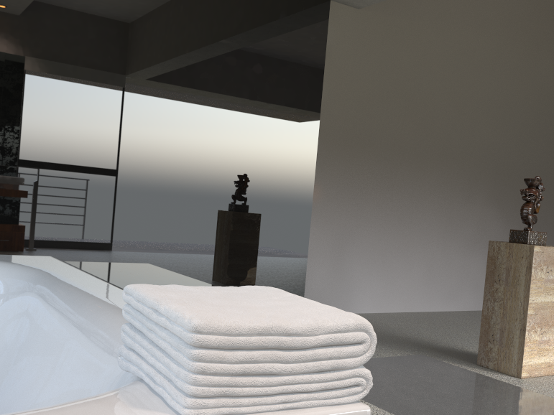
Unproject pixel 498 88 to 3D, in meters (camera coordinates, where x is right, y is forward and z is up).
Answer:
(1.98, 5.72, 1.06)

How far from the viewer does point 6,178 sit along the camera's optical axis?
3.56 m

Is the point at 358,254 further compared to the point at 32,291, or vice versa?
the point at 358,254

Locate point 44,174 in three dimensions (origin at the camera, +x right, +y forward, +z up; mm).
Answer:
(-1333, 3667, 191)

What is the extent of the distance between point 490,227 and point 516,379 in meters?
2.70

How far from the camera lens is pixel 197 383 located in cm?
80

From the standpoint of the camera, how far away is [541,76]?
6.04 metres

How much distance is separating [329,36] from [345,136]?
0.74 meters

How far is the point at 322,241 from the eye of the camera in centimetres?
476

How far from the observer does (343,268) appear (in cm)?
487

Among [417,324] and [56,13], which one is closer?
[56,13]

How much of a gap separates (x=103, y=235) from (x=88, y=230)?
10cm

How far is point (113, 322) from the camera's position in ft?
4.69

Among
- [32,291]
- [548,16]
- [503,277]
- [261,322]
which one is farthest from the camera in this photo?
[548,16]

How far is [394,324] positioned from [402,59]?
2088 mm

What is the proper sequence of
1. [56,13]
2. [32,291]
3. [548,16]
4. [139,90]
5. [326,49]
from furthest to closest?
1. [548,16]
2. [326,49]
3. [139,90]
4. [56,13]
5. [32,291]

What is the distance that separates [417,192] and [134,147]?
2432 millimetres

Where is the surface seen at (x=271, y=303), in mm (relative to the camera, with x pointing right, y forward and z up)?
(-8, 1003, -152)

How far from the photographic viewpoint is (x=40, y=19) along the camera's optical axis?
3.62 metres

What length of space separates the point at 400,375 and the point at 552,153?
3.94 meters

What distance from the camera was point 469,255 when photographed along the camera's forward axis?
5.64 m

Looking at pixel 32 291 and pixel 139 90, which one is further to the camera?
pixel 139 90

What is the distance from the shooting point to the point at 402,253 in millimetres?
5199
